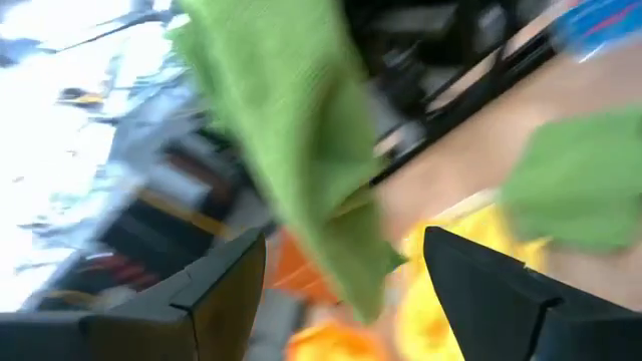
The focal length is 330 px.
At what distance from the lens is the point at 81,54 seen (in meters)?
2.723

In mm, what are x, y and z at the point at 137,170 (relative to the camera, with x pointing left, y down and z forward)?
(1758, -124, 3059)

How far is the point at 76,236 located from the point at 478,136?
3.363 meters

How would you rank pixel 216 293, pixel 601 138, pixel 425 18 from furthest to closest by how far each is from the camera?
1. pixel 601 138
2. pixel 425 18
3. pixel 216 293

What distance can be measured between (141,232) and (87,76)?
144.3 cm

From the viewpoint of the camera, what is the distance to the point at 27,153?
2662mm

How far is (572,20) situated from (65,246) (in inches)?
140.39

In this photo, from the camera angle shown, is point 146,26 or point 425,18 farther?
point 146,26

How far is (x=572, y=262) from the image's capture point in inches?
12.94

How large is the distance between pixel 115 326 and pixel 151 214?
3502 millimetres

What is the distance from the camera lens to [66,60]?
269.5 cm

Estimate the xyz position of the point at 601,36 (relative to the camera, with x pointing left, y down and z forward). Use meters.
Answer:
(-0.388, -0.206, 0.450)

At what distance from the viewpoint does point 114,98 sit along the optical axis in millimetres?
2883

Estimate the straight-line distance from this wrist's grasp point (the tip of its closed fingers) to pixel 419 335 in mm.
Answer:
247

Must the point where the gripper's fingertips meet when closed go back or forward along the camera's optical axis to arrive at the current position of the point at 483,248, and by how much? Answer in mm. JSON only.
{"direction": "back", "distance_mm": 28}

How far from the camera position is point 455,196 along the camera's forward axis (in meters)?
0.533

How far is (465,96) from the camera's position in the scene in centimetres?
66.1

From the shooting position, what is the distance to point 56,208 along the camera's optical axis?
2.756 meters

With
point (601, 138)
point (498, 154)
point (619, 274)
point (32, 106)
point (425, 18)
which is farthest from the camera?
point (32, 106)

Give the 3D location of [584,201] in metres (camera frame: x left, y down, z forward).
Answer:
(-0.277, 0.018, 0.341)

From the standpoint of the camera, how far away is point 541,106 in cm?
50.2

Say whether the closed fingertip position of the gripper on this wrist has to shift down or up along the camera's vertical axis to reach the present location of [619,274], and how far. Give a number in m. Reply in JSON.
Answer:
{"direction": "down", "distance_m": 0.063}

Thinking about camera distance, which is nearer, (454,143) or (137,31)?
(454,143)

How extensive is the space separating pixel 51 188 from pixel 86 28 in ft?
4.520

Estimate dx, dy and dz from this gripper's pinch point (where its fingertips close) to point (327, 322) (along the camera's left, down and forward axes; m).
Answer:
(0.004, 0.213, 0.433)

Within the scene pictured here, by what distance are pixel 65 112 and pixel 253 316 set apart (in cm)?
351.8

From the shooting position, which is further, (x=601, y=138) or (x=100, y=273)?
(x=100, y=273)
